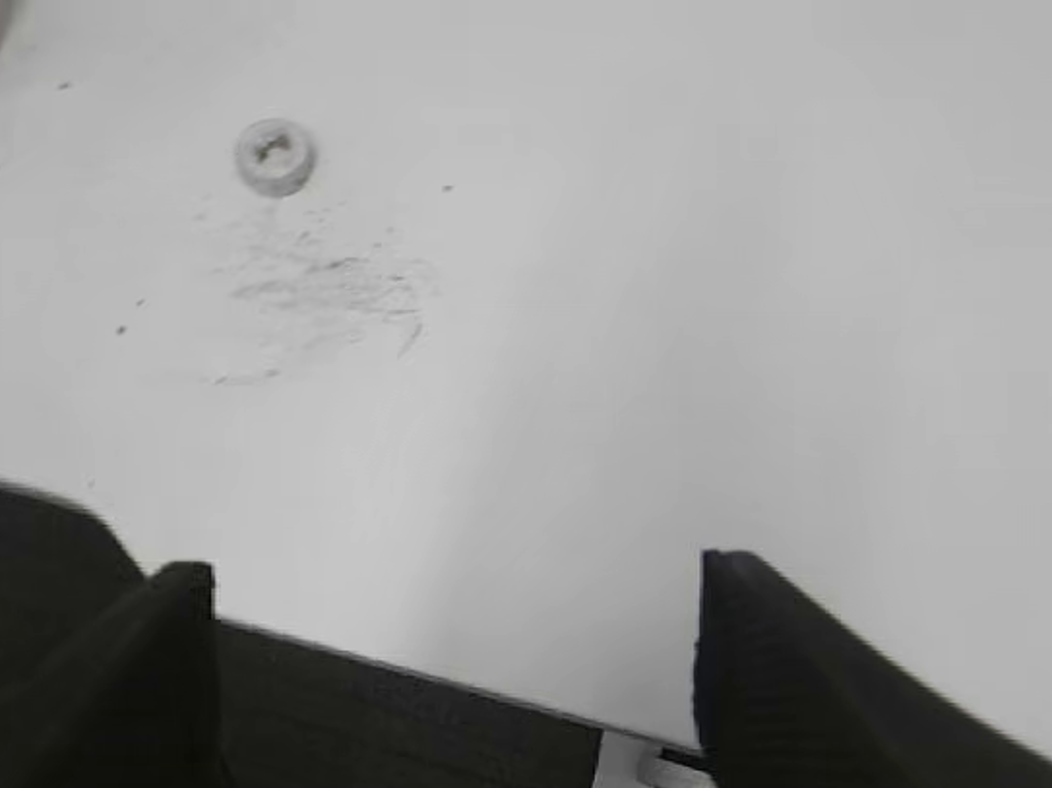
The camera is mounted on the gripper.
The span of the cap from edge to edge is 0.031 m.
